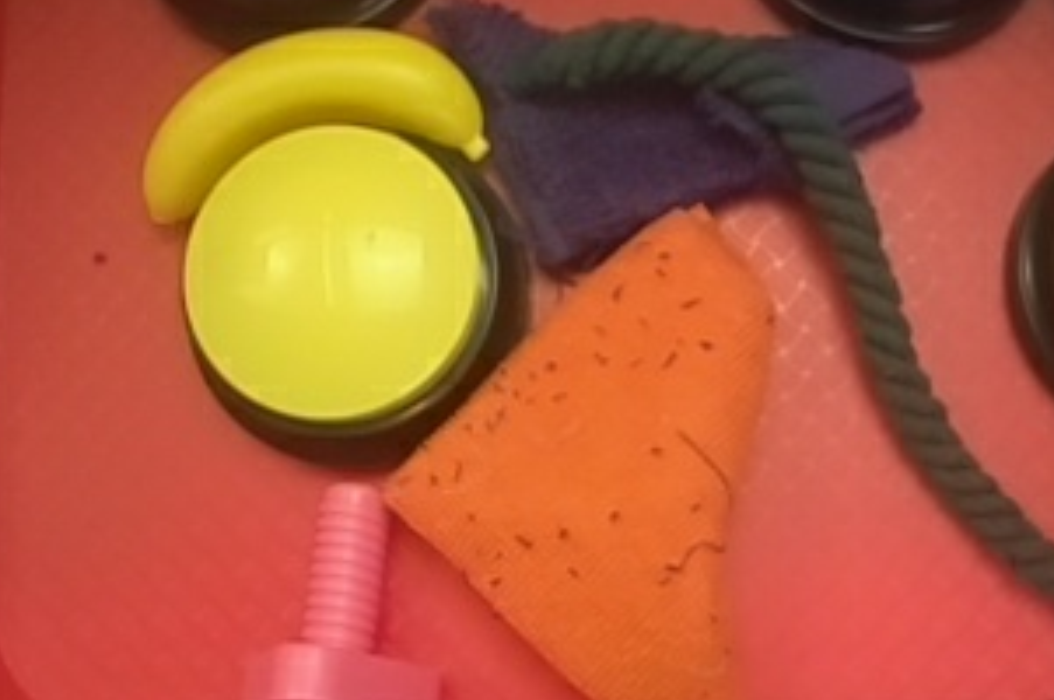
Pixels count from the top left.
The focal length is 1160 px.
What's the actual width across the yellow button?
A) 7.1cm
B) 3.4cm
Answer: A)
